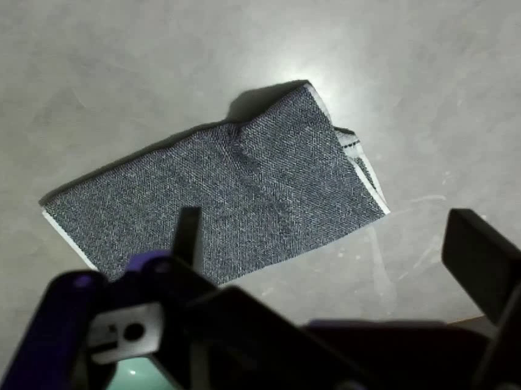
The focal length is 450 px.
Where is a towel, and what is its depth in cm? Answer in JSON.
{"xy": [276, 175], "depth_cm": 55.2}
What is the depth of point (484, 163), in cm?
63.5
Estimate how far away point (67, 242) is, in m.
0.639
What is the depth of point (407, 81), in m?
0.568
